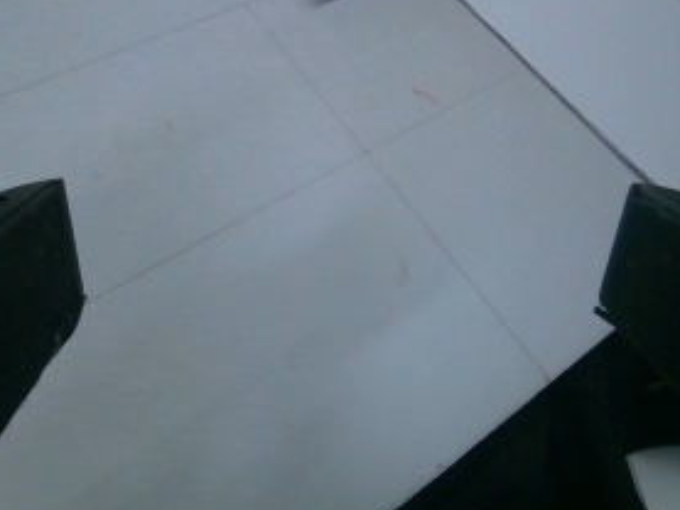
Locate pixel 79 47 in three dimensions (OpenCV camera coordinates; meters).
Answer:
(-0.106, -0.085, 0.209)

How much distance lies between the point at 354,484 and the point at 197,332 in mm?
68

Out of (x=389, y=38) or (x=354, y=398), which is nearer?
(x=354, y=398)

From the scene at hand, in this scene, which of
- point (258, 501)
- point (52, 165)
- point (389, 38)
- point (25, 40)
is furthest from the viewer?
point (389, 38)

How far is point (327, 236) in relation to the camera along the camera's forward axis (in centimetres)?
19.3

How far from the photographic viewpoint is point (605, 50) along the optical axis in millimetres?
259

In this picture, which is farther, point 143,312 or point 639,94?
point 639,94

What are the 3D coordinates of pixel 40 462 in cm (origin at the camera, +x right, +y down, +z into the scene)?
(-8.6, 6.0, 14.8)

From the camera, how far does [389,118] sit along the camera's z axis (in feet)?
0.724

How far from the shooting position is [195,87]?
0.211 metres

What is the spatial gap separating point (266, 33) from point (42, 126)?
100mm

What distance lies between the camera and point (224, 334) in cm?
17.3

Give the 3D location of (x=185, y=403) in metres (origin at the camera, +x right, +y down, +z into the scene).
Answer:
(-0.048, 0.046, 0.162)

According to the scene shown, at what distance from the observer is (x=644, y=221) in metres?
0.085

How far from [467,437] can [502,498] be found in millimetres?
20

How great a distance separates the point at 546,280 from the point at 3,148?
0.205m

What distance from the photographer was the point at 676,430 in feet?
0.602

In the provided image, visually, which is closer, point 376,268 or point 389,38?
point 376,268

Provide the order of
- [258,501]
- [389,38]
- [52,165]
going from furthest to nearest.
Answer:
[389,38], [52,165], [258,501]

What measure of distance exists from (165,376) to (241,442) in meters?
0.031

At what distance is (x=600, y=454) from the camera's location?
177 millimetres

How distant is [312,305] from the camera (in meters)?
0.182

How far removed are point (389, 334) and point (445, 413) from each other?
0.101 ft
